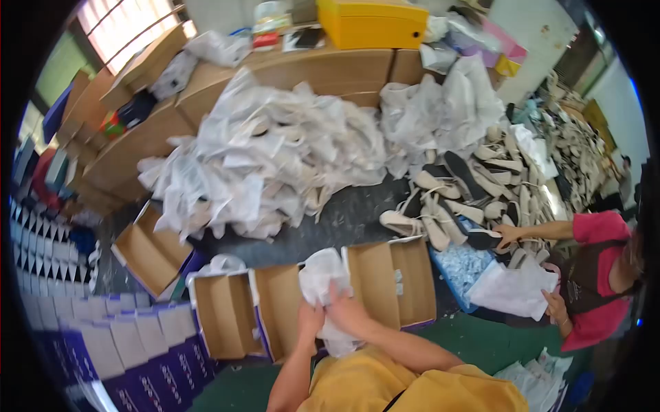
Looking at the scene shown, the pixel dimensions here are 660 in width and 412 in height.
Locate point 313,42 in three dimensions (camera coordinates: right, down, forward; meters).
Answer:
(-0.066, -0.542, 0.510)

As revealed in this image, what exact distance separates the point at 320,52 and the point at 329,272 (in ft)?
2.200

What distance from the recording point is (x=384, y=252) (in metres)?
0.650

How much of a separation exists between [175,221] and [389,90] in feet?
2.928

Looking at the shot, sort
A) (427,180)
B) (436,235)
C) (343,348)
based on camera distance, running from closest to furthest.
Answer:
1. (343,348)
2. (436,235)
3. (427,180)

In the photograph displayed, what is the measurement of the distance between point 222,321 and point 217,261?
0.229m

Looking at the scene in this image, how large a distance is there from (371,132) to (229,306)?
792 mm

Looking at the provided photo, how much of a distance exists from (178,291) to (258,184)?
55.9 centimetres

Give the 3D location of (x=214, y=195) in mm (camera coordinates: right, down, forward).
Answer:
(-384, -52, 600)

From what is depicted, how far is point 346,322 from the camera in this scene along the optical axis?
462 millimetres

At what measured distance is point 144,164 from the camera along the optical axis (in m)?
0.597

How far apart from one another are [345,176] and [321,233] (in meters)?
0.228

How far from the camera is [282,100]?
53.2cm

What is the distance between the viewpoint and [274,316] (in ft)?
1.981

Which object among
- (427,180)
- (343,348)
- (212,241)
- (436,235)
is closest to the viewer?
(343,348)

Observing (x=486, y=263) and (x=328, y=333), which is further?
(x=486, y=263)

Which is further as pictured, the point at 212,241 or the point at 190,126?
the point at 212,241

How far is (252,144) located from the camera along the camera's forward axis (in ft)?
1.793

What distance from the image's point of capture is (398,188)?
80.8cm

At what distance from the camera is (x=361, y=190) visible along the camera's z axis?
81.0 centimetres

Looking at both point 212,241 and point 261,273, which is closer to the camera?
point 261,273

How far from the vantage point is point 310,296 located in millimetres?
540

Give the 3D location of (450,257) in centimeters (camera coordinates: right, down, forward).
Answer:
(41.6, 16.3, 66.1)
